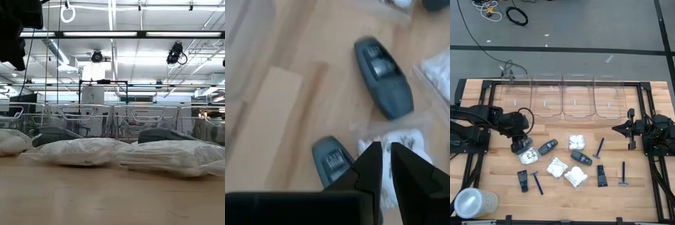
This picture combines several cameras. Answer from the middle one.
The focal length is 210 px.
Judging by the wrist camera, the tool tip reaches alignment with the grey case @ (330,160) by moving down.
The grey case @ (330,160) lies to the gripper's left.
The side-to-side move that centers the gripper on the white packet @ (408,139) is 3.5cm right.
